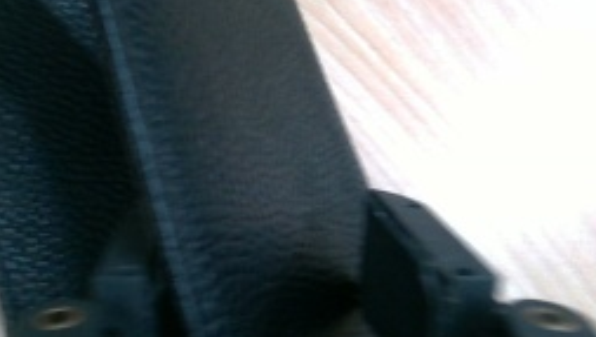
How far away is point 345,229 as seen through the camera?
0.346 feet

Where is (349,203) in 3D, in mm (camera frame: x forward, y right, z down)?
(115, 11, 8)

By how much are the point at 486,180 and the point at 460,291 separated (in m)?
0.126

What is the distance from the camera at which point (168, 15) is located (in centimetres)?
8.4

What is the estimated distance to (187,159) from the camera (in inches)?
2.96

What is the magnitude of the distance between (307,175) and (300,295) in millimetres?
26

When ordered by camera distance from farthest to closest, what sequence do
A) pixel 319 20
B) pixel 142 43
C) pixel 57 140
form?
pixel 319 20 > pixel 57 140 > pixel 142 43

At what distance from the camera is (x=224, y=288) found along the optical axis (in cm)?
7.2

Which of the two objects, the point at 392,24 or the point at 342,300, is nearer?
the point at 342,300

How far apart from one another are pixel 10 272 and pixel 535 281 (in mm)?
166

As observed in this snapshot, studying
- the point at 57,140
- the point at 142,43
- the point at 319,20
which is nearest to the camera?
the point at 142,43

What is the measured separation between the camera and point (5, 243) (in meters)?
0.098

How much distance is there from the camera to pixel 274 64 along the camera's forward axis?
0.113 m

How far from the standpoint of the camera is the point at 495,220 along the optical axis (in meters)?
0.185

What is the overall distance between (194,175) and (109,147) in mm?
38

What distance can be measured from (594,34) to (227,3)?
206 mm

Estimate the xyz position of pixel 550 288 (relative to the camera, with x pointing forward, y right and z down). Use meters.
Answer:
(0.188, 0.087, 0.042)

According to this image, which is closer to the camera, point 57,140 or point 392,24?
point 57,140

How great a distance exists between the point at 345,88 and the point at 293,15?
0.100 ft

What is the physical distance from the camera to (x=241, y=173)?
0.276ft

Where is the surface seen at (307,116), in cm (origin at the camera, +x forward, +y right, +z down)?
(11.9, 0.2, -1.2)

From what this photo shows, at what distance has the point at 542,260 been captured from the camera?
190mm

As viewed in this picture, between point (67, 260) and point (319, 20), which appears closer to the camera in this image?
point (67, 260)
